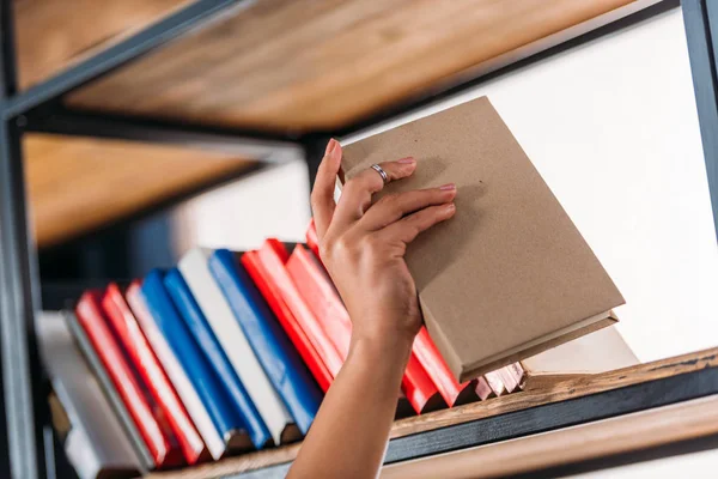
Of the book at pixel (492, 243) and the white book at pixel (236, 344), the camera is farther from the white book.
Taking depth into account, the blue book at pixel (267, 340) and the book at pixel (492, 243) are 1 foot apart.
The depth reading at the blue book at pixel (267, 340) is 4 feet.
